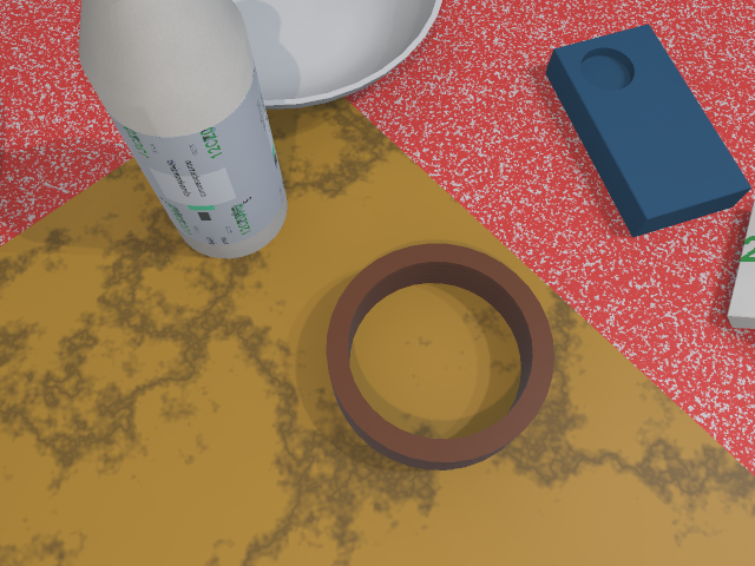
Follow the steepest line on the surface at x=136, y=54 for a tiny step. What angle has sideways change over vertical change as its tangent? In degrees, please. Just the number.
24
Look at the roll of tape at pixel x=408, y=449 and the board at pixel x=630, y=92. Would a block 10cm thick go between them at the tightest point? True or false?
False.
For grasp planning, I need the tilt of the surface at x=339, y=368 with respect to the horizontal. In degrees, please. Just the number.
0
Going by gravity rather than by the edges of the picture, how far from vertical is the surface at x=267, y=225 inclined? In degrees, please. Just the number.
1
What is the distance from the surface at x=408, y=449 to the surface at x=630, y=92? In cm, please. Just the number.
21
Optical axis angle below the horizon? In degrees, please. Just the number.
67
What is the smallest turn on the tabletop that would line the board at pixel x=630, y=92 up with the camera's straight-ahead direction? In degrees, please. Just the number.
18
